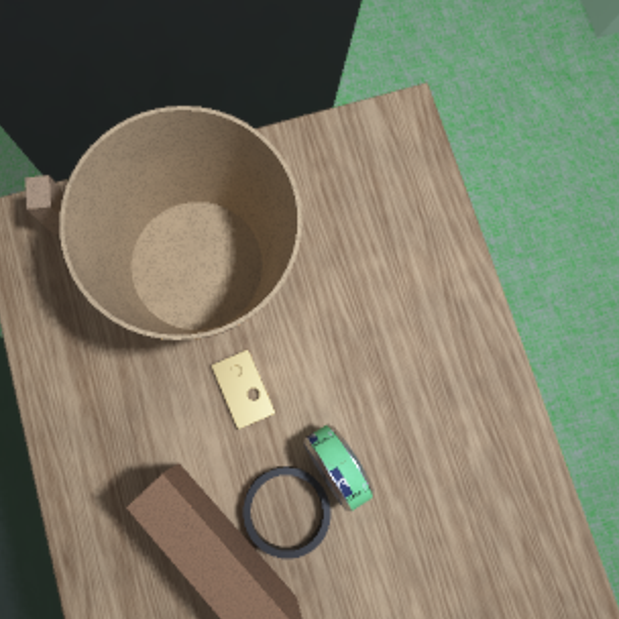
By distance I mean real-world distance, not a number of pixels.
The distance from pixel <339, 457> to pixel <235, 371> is 15.7 cm.
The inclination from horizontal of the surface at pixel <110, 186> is 81 degrees.
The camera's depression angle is 80 degrees.
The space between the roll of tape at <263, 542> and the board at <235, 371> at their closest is 5.2 cm.
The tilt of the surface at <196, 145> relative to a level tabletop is 81 degrees.
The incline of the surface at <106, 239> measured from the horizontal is 80 degrees.
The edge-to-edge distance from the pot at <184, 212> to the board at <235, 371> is 3.2 cm.
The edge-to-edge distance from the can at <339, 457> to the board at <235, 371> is 4.5 cm.
